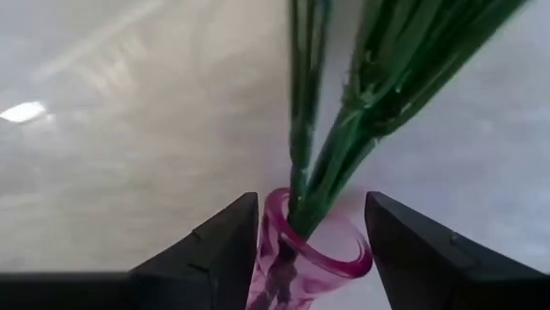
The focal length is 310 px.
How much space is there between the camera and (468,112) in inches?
3.91

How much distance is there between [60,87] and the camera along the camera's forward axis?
0.414ft

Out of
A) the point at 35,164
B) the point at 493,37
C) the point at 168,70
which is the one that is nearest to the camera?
the point at 493,37

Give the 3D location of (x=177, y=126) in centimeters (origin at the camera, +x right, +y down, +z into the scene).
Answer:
(-3.8, -1.1, 12.3)

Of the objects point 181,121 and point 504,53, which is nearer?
point 504,53

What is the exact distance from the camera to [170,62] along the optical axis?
112 mm

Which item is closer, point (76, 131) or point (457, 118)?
point (457, 118)

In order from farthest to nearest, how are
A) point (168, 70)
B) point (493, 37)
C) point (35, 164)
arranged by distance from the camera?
point (35, 164), point (168, 70), point (493, 37)

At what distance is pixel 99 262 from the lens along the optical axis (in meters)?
0.168

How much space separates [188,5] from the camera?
0.102 metres

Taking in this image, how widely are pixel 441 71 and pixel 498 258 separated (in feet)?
0.192

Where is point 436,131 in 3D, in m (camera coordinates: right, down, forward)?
(0.055, -0.008, 0.104)

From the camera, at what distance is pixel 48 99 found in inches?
5.12

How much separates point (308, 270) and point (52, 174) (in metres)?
0.124

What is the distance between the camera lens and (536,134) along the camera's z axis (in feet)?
0.321

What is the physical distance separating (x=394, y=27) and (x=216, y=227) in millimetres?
75

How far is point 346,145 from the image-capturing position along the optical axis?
0.108 meters

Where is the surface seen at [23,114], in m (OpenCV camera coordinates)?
(-0.107, -0.017, 0.136)

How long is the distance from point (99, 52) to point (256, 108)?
6.1cm

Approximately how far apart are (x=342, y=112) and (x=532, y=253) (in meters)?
0.093

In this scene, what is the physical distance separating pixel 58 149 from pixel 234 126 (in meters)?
0.084

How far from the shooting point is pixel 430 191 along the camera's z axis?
114mm
